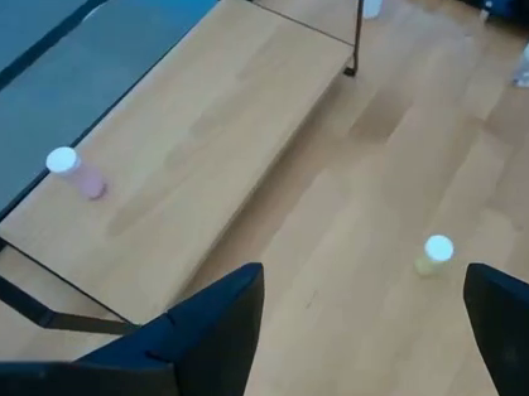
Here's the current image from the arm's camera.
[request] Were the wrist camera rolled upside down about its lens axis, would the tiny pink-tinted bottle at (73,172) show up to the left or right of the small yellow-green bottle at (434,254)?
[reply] right
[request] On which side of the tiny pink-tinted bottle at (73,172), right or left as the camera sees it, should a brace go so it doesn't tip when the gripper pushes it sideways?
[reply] left
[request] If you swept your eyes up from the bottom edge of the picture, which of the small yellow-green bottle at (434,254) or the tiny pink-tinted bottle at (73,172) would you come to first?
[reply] the small yellow-green bottle
